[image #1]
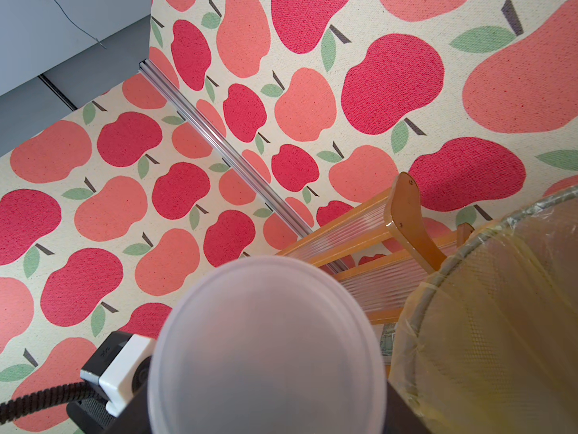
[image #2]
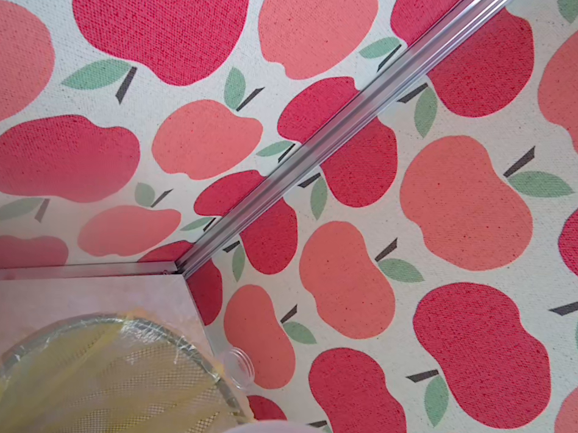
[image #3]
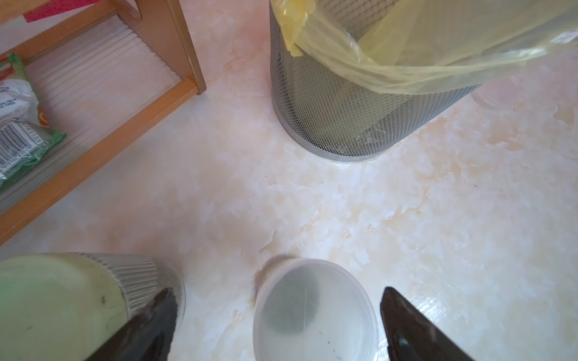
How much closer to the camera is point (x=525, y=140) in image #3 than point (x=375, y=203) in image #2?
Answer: 14.4 inches
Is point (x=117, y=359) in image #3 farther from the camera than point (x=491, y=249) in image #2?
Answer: nope
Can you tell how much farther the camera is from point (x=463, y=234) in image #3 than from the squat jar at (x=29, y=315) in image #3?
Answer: approximately 6.9 inches
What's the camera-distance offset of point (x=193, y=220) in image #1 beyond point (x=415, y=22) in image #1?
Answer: approximately 15.6 inches
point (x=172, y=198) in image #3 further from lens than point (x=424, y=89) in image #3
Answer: yep
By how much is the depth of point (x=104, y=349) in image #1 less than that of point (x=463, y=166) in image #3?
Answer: 6.1 inches
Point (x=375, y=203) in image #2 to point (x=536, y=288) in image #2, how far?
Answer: approximately 9.3 inches
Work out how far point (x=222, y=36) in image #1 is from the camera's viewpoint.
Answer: approximately 24.2 inches
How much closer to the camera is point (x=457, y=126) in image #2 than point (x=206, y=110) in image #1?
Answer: 7.6 inches
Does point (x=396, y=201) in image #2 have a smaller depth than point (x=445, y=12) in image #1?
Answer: nope
